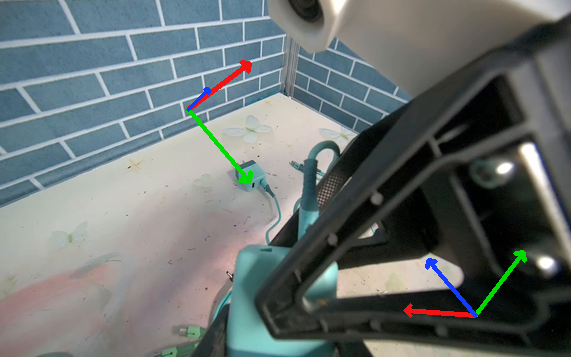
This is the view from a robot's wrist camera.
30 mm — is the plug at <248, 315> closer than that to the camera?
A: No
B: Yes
A
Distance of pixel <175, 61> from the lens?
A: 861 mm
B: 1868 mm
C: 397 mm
C
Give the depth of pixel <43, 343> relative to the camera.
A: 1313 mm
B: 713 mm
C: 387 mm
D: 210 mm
D
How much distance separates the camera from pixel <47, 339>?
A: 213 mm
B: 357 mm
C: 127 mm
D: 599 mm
A
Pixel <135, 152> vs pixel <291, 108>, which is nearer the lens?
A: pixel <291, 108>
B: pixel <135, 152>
B
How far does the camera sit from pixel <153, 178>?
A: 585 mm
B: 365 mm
B
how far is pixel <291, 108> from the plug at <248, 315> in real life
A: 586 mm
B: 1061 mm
A
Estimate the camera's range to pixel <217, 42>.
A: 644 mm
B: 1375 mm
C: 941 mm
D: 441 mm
D
